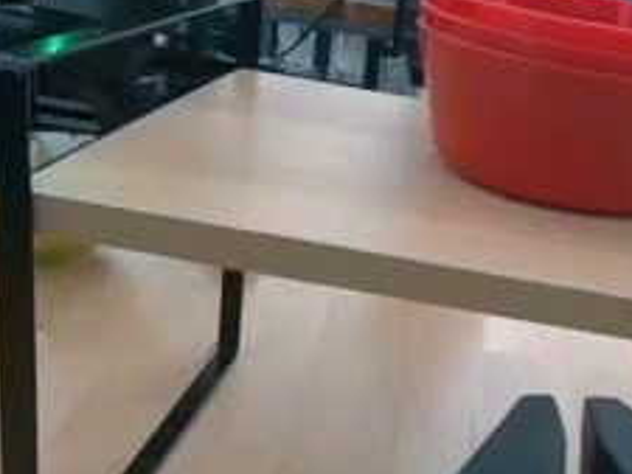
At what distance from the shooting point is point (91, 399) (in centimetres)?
43.8

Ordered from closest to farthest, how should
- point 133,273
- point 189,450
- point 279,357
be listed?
point 189,450 → point 279,357 → point 133,273

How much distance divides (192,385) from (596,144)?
0.252m

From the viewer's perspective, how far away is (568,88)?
27.1cm

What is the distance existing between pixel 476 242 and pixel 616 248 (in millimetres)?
46

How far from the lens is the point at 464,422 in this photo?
17.44 inches

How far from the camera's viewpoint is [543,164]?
0.946ft

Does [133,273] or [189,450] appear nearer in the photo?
[189,450]

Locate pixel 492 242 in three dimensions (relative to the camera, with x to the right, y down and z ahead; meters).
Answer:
(0.051, 0.002, 0.260)

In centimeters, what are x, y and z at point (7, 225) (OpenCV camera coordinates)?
(-7.9, -0.2, 25.8)

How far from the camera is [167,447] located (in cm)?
40.7

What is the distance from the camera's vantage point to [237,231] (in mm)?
251

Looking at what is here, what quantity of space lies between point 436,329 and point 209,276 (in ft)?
0.482

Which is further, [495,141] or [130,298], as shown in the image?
[130,298]

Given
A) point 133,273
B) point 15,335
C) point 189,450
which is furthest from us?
point 133,273

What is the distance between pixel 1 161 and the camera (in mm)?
253

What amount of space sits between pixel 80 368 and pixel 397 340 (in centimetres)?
17.0

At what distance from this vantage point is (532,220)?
0.283m

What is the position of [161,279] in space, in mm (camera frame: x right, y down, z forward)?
(-90, 26, 572)

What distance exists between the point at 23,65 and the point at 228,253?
6.7 centimetres

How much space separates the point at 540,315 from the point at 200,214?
9.6cm

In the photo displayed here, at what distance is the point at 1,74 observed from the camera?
0.802ft
